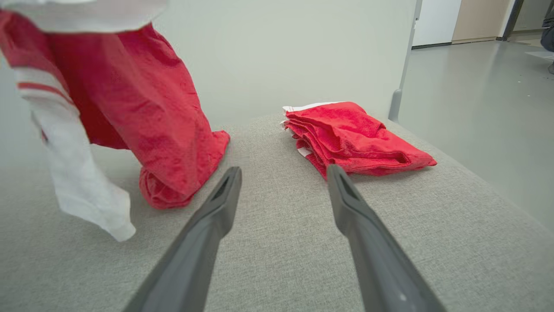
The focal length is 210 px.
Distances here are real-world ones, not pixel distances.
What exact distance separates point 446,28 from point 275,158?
3.499 metres

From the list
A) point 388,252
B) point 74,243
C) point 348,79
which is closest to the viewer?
point 388,252

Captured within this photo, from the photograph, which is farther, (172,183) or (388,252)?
(172,183)

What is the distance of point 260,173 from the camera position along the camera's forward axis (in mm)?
291

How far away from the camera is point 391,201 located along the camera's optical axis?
24.0cm

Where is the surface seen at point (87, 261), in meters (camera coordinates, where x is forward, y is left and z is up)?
(0.205, 0.187, -0.107)

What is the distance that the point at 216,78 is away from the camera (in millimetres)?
714

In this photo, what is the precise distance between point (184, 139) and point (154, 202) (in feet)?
0.261

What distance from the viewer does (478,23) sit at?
8.593ft

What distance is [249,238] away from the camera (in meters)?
0.213

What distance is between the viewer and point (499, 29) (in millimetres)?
2719

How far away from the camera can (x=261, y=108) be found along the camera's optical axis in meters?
0.802

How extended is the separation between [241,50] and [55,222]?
0.627 meters

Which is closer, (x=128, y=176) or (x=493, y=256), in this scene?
(x=493, y=256)

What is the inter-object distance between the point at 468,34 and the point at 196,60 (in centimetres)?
366.3

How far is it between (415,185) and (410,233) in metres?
0.075

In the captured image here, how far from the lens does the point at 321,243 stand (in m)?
0.205

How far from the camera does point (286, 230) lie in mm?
218

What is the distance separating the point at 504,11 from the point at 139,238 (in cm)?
439.7

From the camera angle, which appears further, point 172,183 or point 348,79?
point 348,79

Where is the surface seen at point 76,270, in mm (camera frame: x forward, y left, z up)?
(197, 193, -113)

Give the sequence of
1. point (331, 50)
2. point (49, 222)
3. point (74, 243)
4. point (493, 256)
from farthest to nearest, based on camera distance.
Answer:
1. point (331, 50)
2. point (49, 222)
3. point (74, 243)
4. point (493, 256)

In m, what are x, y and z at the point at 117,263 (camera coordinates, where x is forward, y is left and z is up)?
(0.201, 0.153, -0.106)
